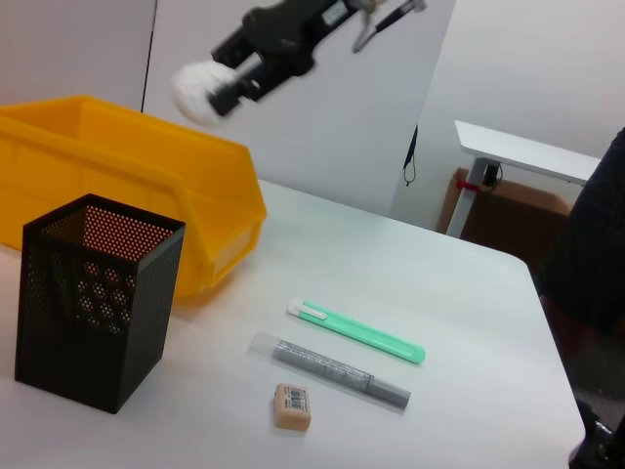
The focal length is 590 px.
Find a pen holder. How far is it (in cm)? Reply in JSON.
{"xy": [101, 258], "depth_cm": 33.8}
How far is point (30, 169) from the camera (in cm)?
48.6
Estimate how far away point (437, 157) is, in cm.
271.0
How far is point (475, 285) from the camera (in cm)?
70.7
